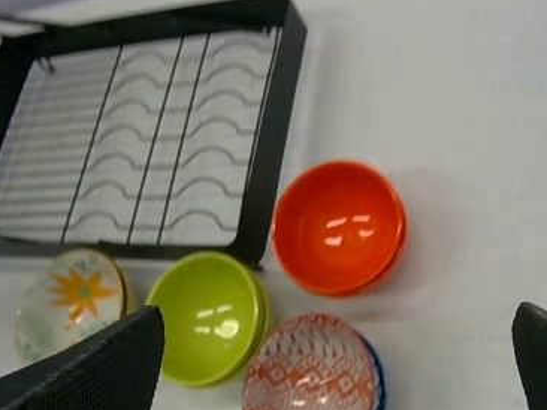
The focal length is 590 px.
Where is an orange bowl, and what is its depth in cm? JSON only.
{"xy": [340, 216], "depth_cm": 51.6}
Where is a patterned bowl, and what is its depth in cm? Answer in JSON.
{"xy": [310, 377], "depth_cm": 47.5}
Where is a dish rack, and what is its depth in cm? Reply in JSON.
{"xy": [124, 135], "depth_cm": 67.0}
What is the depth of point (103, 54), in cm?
73.7
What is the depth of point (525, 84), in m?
0.551
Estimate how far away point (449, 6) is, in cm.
61.4
